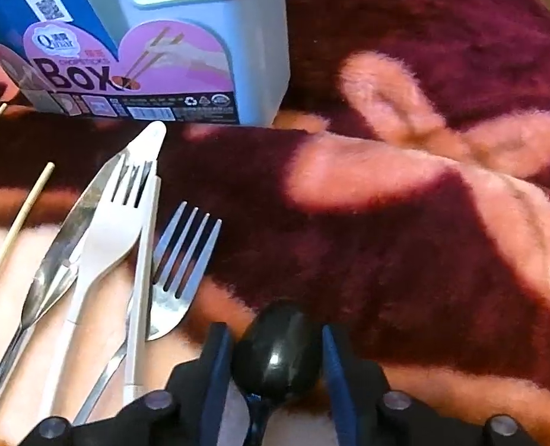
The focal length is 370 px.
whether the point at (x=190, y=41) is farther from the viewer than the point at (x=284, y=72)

no

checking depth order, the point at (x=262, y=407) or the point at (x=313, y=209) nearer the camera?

the point at (x=262, y=407)

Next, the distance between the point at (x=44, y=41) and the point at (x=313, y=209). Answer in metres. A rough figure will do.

0.15 m

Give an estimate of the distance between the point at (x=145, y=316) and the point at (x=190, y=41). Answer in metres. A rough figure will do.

0.11 m

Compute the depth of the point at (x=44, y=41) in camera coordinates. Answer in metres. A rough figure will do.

0.13 m

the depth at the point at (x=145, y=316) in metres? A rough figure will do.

0.13 m

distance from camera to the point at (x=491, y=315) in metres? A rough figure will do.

0.12 m

